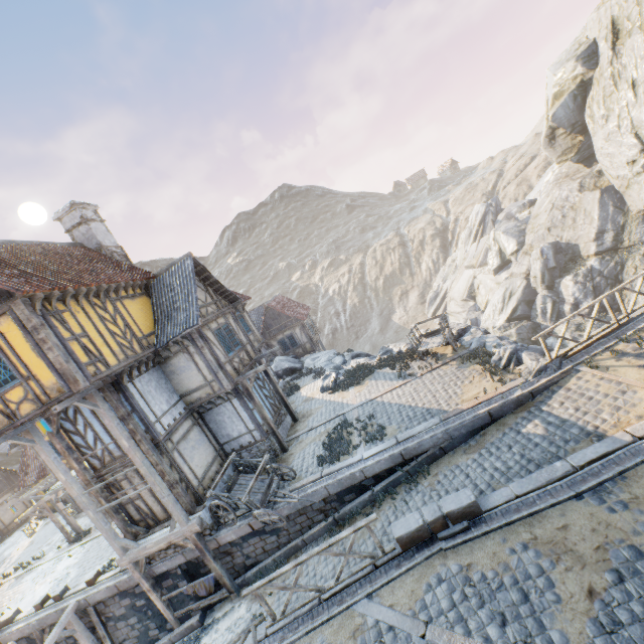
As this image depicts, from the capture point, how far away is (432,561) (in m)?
6.96

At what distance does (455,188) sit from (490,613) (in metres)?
83.3

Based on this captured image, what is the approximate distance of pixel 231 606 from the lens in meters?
11.7

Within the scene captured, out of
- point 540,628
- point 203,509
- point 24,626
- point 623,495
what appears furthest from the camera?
point 24,626

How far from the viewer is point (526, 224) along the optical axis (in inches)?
1345

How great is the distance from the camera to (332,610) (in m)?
7.09

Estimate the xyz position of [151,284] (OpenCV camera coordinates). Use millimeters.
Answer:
(-7983, -1766, 15070)

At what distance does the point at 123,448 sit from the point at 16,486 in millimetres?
27295

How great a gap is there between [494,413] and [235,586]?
1129 cm

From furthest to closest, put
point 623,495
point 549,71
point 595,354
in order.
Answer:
1. point 549,71
2. point 595,354
3. point 623,495

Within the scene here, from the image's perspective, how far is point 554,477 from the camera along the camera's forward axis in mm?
7121

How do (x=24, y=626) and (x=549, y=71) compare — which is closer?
(x=24, y=626)

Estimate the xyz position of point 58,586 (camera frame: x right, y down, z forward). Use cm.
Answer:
(-1175, 1180, 1438)

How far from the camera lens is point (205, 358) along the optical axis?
44.3ft

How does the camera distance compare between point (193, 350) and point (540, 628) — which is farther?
point (193, 350)

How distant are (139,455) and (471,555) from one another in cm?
1026

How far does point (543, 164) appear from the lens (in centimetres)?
4756

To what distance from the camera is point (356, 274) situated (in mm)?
66250

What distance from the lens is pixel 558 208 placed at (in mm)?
29578

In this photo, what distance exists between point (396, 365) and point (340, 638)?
478 inches

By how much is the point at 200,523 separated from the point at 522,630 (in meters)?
10.1

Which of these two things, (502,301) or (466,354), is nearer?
(466,354)

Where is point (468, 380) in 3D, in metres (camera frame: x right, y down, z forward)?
(5.71, 2.30, 12.56)
